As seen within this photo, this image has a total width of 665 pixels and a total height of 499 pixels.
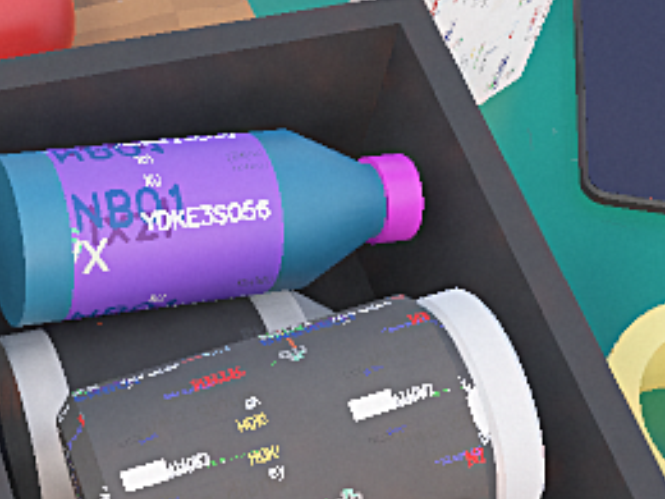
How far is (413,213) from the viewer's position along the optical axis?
0.51 meters

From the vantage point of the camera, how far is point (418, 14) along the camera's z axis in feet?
1.77

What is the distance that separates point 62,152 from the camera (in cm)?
46.6

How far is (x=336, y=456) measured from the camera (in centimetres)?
40.6

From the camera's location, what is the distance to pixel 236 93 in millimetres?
534

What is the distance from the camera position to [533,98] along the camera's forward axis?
0.69 meters

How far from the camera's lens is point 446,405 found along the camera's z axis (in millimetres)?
415

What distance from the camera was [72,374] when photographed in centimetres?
47.0

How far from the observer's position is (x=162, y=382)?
419mm
